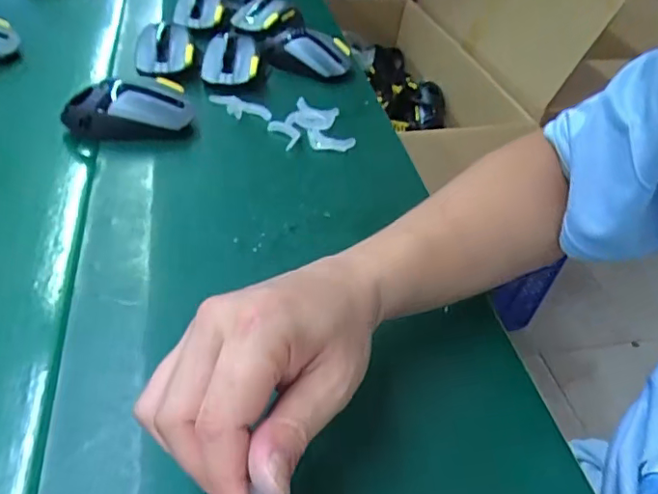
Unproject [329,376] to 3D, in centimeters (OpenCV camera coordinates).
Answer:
(0.0, 5.7, 24.2)

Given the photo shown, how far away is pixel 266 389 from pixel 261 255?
219mm

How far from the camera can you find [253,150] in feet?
1.77

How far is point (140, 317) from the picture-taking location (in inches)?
14.42

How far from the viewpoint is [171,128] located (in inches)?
20.57

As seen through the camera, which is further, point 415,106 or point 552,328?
point 552,328

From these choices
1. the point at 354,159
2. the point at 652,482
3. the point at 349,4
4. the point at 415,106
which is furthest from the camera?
the point at 349,4

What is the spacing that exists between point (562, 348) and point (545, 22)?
797 millimetres

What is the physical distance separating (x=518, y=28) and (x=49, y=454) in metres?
1.33

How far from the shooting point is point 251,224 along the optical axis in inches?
17.59

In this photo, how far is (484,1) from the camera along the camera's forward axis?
1150 mm

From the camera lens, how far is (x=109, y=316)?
36.6 cm

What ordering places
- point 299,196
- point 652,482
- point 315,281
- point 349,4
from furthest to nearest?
point 349,4 > point 299,196 > point 652,482 > point 315,281

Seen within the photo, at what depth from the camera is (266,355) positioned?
0.718ft

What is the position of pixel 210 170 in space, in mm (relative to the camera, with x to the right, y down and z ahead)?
(-106, -69, 492)

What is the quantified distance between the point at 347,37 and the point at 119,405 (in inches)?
36.63

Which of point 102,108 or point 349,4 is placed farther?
point 349,4

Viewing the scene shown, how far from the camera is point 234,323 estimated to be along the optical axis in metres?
0.23

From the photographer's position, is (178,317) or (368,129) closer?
(178,317)

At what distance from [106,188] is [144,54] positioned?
257mm

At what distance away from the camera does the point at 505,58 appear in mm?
1343

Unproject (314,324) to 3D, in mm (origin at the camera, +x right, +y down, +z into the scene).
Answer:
(-6, 34, 239)

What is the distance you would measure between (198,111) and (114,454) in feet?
1.16
